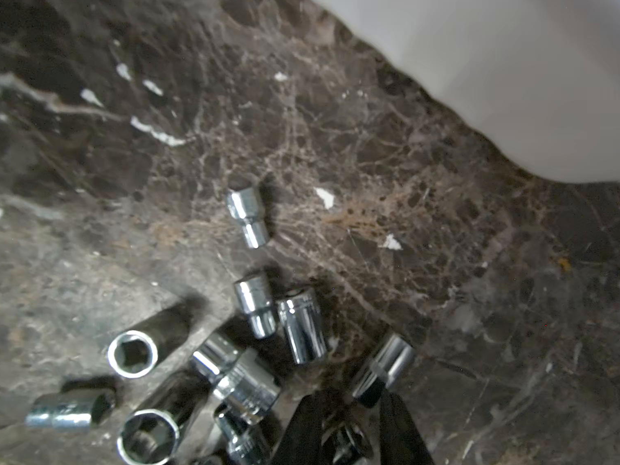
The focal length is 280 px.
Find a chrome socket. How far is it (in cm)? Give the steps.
Position in the image: (393, 356)
Opposite edges: (357, 400), (405, 341)
Span in pixels = √((405 - 357)² + (400 - 341)²) = 76 px
Physical span ≈ 2.6 cm
Distance from the camera = focal length × physical span / span in pixels = 280 × 2.6 / 76 = 9.6 cm
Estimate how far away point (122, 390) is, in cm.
9.6
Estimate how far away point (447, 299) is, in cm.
10.6
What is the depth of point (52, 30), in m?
0.087
